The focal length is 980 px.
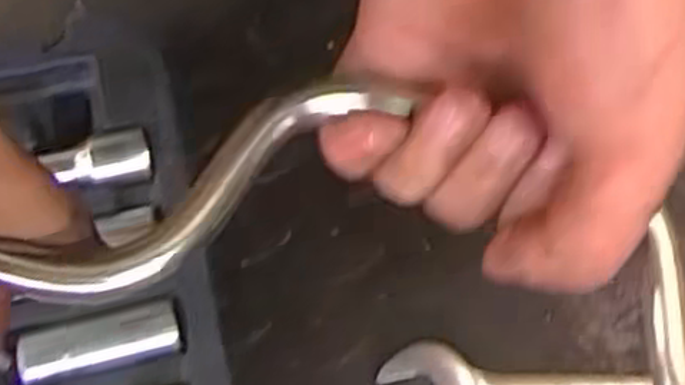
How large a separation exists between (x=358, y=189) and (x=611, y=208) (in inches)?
8.23

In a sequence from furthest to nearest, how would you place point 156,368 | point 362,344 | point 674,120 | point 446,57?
point 362,344
point 156,368
point 446,57
point 674,120

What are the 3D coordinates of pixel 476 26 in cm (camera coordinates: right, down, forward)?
(3.6, -4.4, 25.8)

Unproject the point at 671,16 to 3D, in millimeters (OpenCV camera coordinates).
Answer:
(72, -39, 212)

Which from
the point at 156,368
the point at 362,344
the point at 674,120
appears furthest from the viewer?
the point at 362,344

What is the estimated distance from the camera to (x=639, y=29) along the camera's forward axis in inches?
8.36

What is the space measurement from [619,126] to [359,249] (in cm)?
21.6

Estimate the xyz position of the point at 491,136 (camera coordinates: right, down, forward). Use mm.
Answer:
(39, -15, 254)

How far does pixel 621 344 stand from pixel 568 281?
0.18 m

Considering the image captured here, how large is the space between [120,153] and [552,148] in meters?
0.20

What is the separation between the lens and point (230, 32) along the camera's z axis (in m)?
0.46

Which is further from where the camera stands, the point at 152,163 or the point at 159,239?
the point at 152,163

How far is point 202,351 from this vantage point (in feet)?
1.22

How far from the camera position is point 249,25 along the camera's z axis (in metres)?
0.47

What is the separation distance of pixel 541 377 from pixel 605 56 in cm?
21.7

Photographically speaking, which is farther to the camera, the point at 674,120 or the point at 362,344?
the point at 362,344

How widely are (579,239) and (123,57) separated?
238 mm

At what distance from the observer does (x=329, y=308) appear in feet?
1.38

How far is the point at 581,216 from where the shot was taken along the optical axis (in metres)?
0.24

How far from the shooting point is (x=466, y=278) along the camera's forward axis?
0.43 m

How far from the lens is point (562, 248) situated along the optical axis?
0.24m

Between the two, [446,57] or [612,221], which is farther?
[446,57]

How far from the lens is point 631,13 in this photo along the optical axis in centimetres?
21.2
